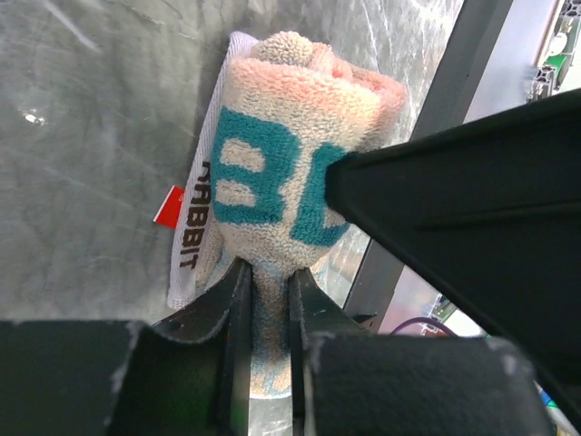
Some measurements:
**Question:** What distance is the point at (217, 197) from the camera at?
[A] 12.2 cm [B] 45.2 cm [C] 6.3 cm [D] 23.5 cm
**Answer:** [A] 12.2 cm

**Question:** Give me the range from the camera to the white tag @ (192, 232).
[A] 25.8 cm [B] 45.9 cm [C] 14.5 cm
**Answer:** [C] 14.5 cm

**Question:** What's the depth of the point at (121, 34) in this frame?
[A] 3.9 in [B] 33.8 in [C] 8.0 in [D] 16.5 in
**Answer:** [A] 3.9 in

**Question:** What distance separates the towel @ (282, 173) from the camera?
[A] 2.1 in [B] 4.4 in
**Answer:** [B] 4.4 in

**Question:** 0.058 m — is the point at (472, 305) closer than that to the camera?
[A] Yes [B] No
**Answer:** [B] No

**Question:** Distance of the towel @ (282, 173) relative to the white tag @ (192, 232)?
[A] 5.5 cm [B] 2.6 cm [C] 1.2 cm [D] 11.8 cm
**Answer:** [A] 5.5 cm

